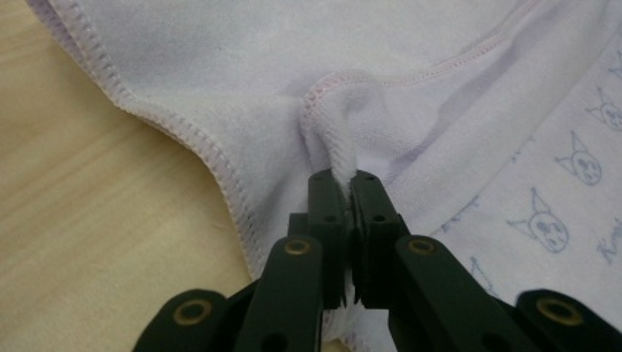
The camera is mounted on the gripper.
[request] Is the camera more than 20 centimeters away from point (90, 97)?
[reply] No
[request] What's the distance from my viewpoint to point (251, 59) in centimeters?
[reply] About 12.3 centimeters
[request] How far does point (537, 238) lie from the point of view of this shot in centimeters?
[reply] About 15.1 centimeters
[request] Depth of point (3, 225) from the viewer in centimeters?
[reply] About 9.0 centimeters
